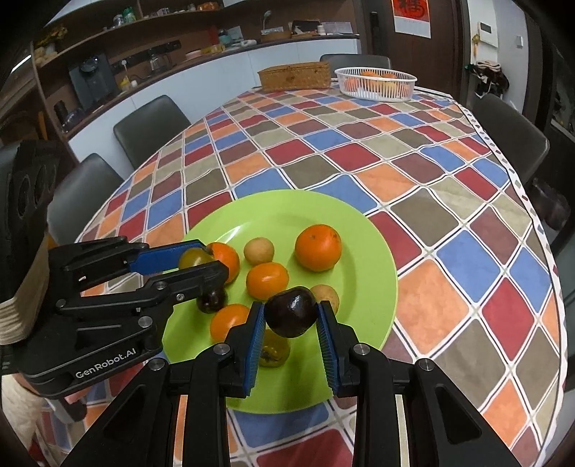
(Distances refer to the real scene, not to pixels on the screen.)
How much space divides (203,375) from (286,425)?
0.109 metres

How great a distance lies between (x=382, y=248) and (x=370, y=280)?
31mm

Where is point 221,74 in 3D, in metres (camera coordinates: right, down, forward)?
(-0.484, -1.219, 1.148)

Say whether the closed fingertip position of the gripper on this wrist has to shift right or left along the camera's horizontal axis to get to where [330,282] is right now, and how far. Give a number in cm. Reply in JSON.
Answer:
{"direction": "right", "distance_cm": 3.3}

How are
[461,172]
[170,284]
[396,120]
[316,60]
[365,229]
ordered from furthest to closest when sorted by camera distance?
[316,60] → [396,120] → [461,172] → [365,229] → [170,284]

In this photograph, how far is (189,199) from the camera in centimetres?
31.0

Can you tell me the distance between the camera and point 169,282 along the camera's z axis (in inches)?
4.32

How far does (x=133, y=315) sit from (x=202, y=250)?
79mm

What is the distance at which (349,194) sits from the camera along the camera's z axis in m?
0.256

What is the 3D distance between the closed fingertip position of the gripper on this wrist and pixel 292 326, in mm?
20

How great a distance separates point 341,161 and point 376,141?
0.096 m

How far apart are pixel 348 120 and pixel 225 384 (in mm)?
483

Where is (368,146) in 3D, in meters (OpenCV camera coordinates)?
(0.128, -0.167, 0.324)

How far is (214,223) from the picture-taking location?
9.28 inches

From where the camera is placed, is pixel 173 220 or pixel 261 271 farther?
pixel 173 220

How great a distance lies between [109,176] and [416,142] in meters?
0.981

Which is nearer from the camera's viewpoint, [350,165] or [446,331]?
[446,331]

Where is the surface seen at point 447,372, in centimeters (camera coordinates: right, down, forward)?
(12.4, 9.9, 12.1)

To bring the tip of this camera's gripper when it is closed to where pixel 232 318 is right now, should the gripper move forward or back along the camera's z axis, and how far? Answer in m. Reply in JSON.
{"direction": "forward", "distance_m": 0.022}

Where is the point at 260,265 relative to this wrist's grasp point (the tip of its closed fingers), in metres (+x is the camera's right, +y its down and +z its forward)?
(-0.026, -0.022, 0.046)

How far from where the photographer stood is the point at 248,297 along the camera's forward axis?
0.189 meters

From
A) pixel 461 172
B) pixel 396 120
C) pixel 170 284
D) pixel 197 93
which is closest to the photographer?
pixel 170 284

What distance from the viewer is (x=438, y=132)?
1.128 ft

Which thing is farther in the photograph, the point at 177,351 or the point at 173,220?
the point at 173,220

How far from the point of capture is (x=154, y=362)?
2.61 inches

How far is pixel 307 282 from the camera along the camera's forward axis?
18.9 centimetres

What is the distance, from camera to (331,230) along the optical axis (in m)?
0.180
